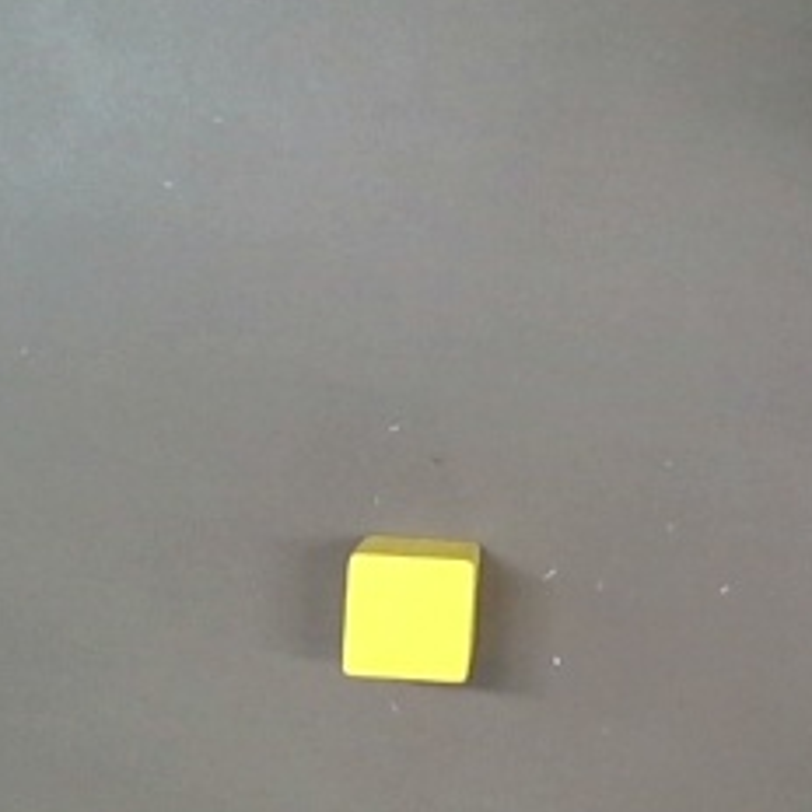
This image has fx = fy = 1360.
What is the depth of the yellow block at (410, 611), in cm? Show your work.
True span ~ 5.5 cm
Endpoints: (405, 680), (416, 541)
Span in pixels = sqrt((416 - 405)**2 + (680 - 541)**2) = 139 px
Distance = focal length * true span / span in pixels = 1360 * 5.5 / 139 = 53.8 cm
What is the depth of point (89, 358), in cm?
58.1
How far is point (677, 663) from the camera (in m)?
0.58
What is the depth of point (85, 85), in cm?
57.2
